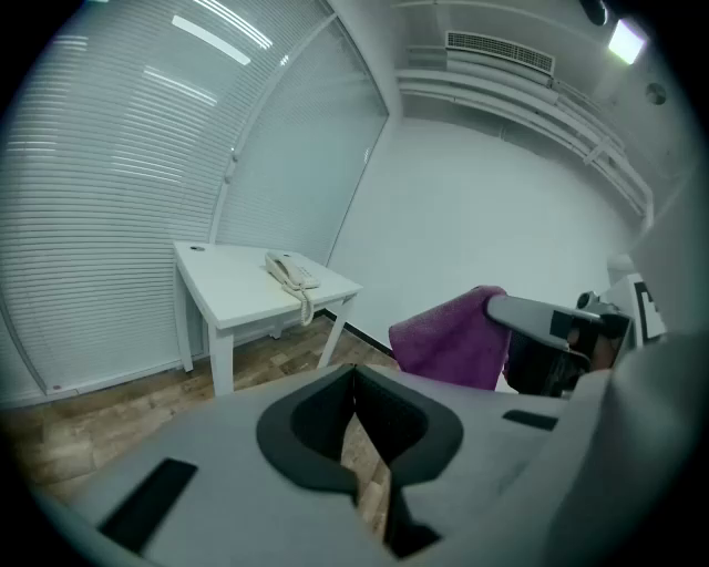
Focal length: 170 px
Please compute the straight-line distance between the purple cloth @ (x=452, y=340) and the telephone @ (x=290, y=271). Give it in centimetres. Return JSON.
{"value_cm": 56}
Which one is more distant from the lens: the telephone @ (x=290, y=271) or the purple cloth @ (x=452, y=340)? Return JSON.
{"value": "telephone"}
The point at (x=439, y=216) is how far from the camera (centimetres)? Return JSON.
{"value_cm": 131}
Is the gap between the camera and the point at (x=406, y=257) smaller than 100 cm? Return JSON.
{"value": false}
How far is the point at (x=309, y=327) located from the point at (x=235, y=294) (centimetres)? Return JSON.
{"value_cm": 135}
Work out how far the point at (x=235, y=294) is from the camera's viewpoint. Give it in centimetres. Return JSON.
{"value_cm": 40}
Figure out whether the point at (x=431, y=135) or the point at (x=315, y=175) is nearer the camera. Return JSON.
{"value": "point at (x=315, y=175)"}
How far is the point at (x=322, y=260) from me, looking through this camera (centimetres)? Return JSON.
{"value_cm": 157}
